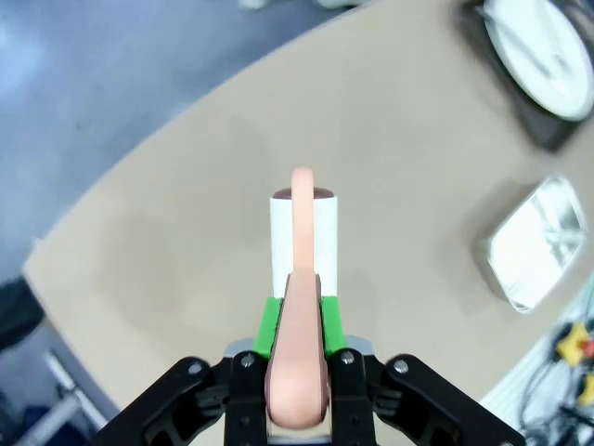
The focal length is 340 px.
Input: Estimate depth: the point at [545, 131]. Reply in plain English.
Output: Estimated at 16.7 in.
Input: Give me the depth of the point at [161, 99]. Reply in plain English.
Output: Somewhere near 47.1 in.
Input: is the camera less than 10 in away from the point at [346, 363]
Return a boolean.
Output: True
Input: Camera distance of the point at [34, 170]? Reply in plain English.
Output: Its depth is about 45.1 in.
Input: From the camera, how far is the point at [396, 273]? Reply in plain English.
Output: I'd estimate 16.1 in.
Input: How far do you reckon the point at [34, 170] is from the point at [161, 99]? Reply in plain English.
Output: Approximately 26.0 in.
